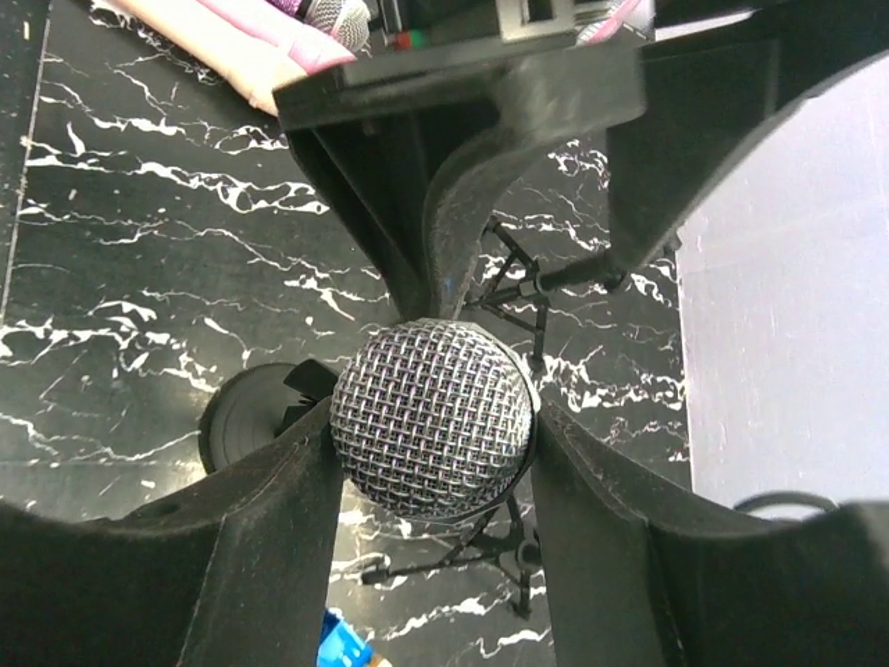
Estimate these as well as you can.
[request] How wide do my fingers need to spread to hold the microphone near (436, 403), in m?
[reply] approximately 0.049 m
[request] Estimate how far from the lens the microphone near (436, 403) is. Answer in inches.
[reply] approximately 4.9 in
